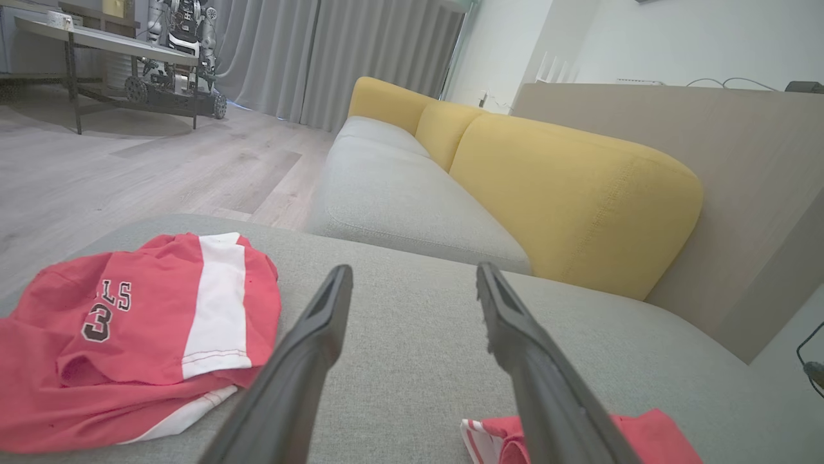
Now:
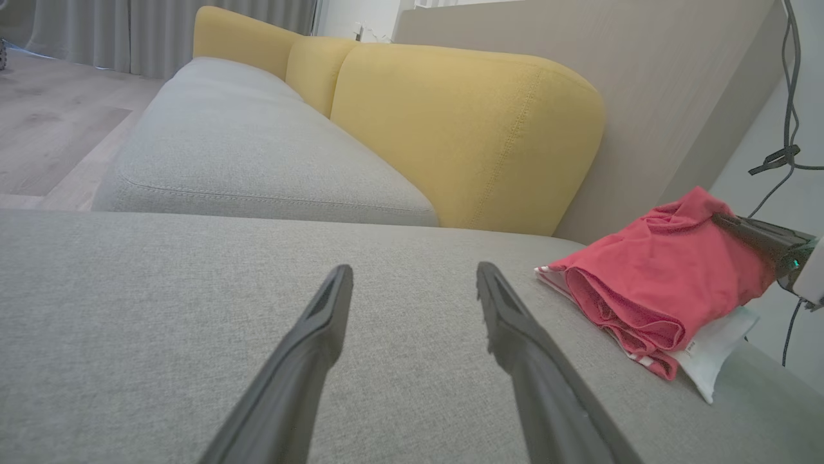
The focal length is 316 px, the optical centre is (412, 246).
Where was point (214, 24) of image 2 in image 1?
[368, 91]
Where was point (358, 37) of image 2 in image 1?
[481, 103]
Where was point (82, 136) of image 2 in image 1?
[272, 173]
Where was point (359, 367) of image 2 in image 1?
[469, 338]
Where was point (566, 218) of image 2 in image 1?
[660, 286]
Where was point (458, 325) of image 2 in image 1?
hidden
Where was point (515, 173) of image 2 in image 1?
[605, 240]
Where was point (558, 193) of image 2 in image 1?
[649, 262]
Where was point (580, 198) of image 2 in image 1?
[675, 269]
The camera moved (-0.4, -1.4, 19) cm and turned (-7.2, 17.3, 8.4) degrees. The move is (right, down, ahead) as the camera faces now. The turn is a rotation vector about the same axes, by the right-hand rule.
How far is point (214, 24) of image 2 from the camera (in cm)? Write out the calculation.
Match in image 1: (368, 91)
Lens distortion: too large to triangulate
Estimated depth ≈ 205.2 cm
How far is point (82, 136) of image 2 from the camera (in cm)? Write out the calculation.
Match in image 1: (272, 173)
Lens distortion: too large to triangulate
Estimated depth ≈ 120.3 cm
